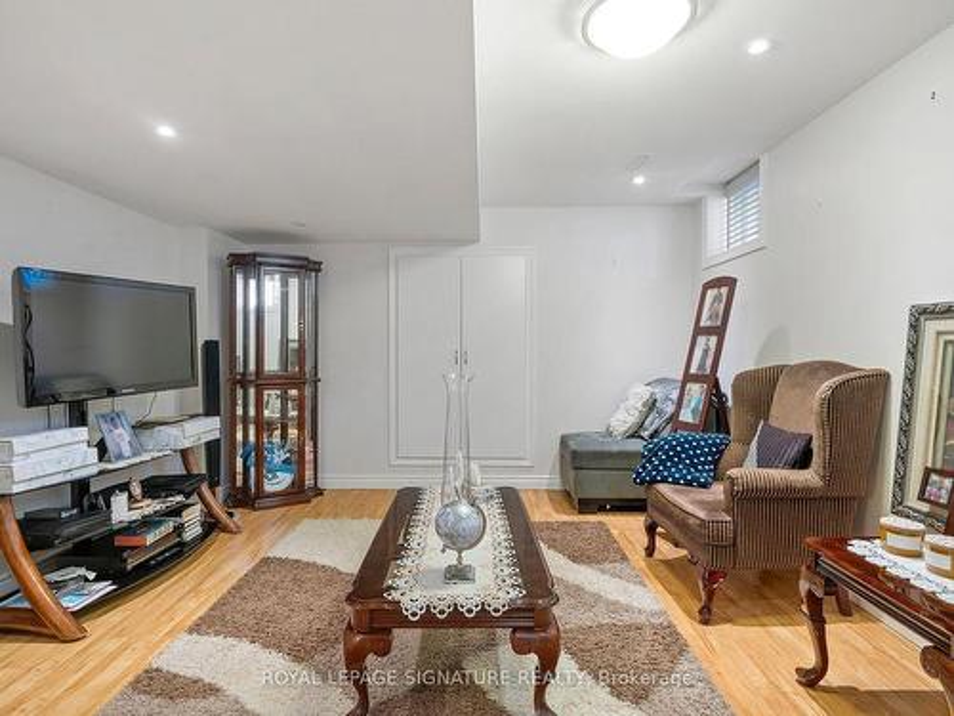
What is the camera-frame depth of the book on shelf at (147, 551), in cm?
283.9
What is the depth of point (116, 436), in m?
2.947
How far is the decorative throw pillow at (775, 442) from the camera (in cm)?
266.8
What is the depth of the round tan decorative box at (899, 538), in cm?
181.3
